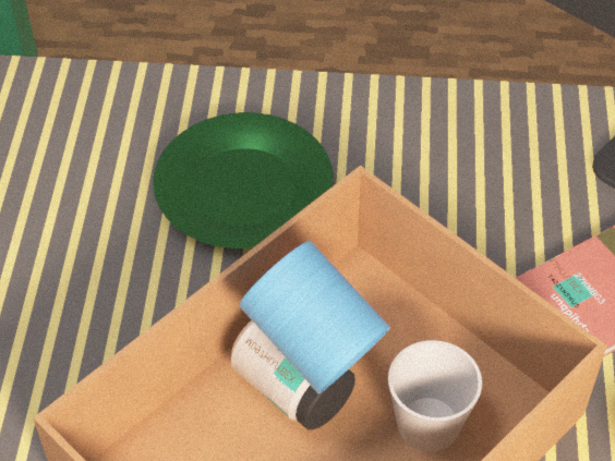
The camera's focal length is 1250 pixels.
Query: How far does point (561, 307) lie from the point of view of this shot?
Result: 4.1ft.
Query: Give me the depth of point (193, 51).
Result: About 8.8ft.
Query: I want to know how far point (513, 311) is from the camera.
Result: It's roughly 3.8ft from the lens.
